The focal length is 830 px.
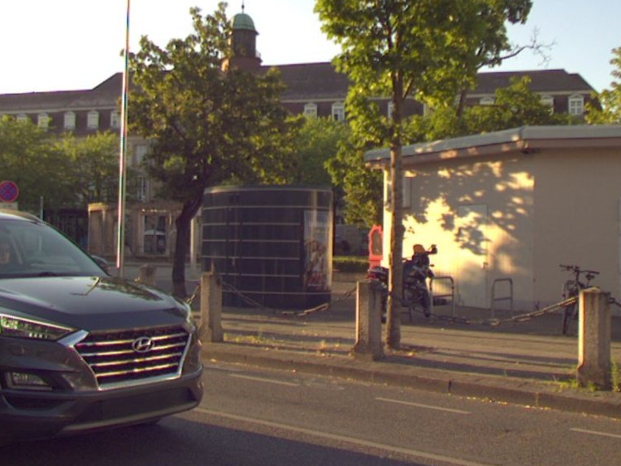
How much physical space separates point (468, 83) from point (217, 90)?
10403mm

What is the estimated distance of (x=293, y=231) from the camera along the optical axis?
17991 millimetres

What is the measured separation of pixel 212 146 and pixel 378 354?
1122cm

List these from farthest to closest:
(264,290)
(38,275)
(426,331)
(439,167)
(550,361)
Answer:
(439,167) → (264,290) → (426,331) → (550,361) → (38,275)

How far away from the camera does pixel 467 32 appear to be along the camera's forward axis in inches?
468

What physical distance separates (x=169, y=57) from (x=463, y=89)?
39.2 feet

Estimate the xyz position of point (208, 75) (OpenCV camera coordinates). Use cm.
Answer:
(-270, -403, 2159)

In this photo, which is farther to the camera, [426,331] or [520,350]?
[426,331]

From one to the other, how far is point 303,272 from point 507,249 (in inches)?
193

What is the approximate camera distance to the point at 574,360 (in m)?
11.1

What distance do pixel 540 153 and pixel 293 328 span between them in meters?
7.45

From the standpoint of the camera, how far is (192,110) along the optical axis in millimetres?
21088

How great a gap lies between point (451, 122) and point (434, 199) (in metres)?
7.88

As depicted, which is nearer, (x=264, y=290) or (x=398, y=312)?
(x=398, y=312)

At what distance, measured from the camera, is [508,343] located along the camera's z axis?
12.9 metres

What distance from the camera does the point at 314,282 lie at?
18122 mm

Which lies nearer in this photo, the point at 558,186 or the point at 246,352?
the point at 246,352

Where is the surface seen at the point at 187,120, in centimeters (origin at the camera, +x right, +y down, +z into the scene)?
(-316, -277, 2090)

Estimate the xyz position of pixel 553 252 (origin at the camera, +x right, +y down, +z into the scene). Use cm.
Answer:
(527, 41, 1872)

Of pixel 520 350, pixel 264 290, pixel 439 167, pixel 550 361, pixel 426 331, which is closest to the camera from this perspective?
pixel 550 361

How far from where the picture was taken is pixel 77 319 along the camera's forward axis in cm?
495

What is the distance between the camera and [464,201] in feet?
67.8

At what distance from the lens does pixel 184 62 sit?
74.0ft
